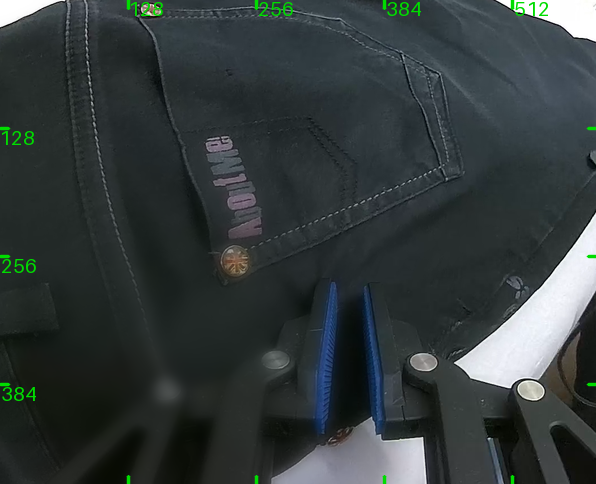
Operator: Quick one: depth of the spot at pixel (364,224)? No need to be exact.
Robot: Approximately 6 inches.
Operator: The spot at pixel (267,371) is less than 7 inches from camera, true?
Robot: Yes.
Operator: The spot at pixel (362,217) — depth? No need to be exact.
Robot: Approximately 6 inches.
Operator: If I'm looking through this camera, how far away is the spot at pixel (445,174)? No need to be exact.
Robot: Approximately 6 inches.
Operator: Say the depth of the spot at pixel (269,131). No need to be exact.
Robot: Approximately 5 inches.
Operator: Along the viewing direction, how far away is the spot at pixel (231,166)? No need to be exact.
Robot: Approximately 5 inches.
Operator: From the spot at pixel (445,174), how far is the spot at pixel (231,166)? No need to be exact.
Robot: Approximately 4 inches.
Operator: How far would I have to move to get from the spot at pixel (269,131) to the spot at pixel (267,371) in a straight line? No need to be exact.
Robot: Approximately 4 inches.
